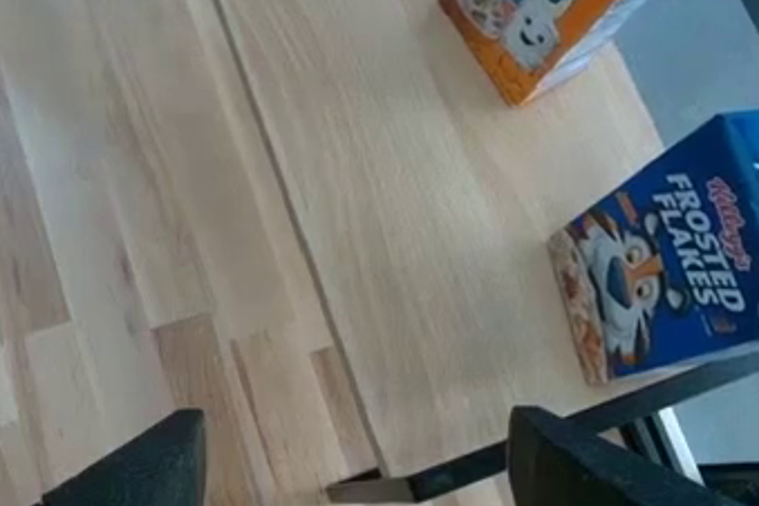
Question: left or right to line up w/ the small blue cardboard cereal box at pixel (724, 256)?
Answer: Right.

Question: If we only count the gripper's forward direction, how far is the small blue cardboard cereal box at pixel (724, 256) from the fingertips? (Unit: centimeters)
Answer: 13.5 centimeters.

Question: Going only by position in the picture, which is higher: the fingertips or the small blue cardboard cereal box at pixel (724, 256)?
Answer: The small blue cardboard cereal box at pixel (724, 256).

